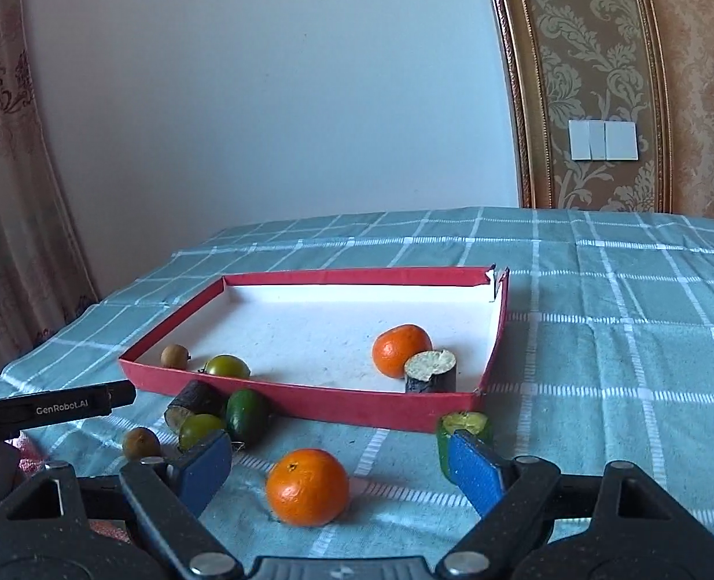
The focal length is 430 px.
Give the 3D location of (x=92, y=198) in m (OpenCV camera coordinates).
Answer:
(-0.771, -0.289, 1.088)

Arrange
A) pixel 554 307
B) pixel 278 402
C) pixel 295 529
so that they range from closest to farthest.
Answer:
1. pixel 295 529
2. pixel 278 402
3. pixel 554 307

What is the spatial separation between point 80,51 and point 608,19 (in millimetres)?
1354

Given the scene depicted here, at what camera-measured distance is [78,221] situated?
1.114 m

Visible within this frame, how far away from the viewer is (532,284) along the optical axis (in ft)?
1.442

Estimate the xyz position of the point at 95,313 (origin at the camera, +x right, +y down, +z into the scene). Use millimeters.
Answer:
(-416, 29, 601)

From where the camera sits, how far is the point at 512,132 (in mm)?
843

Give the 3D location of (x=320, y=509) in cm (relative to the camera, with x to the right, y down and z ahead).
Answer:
(-1.8, 11.0, 19.8)

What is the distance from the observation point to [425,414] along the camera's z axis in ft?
0.840

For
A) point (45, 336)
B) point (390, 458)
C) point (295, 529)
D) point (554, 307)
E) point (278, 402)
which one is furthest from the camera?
point (45, 336)

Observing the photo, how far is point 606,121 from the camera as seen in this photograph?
80.2 centimetres

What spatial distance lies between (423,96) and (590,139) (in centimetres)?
38.5

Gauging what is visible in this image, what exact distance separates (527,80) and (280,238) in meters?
0.613

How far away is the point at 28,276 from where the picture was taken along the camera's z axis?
0.952m

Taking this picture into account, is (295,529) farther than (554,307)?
No

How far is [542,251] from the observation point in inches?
20.45

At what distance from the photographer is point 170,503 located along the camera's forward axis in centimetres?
6.8

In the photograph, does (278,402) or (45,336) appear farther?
(45,336)

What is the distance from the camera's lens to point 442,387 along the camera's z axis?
0.272 m

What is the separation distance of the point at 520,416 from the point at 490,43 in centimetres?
85.2

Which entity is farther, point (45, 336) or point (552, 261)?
point (45, 336)

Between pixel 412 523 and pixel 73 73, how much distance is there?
4.441ft

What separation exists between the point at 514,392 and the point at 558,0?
892 mm
